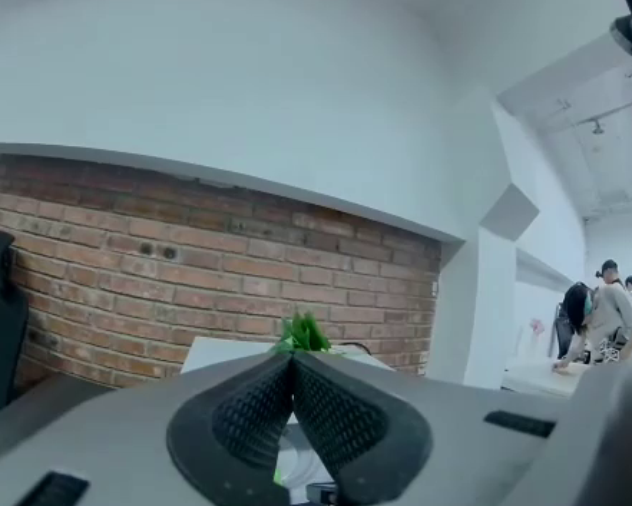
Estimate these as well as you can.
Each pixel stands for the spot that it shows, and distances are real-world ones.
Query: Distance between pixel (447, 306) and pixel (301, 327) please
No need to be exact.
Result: 77 cm
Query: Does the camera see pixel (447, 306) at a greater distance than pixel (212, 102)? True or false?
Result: true
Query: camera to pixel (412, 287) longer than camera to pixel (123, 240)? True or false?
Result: true
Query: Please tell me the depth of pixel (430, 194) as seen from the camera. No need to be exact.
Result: 75 cm
